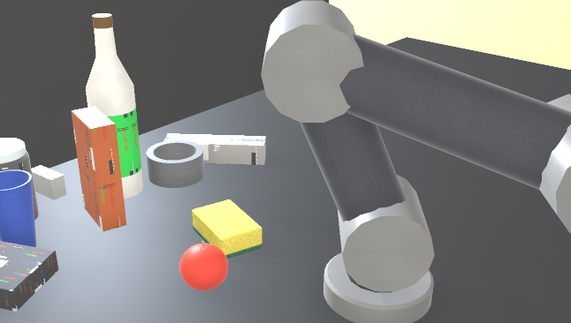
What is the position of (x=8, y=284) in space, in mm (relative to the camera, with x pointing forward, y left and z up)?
(845, 353, -157)

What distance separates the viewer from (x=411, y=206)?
0.810m

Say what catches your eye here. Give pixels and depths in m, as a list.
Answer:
- box (228, 147): 1.238 m
- cup (11, 206): 0.924 m
- block (49, 182): 1.107 m
- sponge (227, 228): 0.974 m

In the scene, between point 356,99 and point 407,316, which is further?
point 407,316

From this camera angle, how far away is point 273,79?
27.71 inches

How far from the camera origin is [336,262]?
2.945ft

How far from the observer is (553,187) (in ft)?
2.031

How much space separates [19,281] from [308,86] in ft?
1.496

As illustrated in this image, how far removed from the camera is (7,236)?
94.8 cm

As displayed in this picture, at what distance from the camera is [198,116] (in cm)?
146.9

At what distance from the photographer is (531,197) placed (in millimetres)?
1149

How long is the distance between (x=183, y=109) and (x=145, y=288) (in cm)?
104.5

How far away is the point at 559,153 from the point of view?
0.625m

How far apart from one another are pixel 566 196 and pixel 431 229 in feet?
1.440

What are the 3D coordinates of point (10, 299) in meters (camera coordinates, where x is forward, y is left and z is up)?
(0.840, 0.350, -0.175)

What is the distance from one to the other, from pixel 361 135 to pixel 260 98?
2.782ft
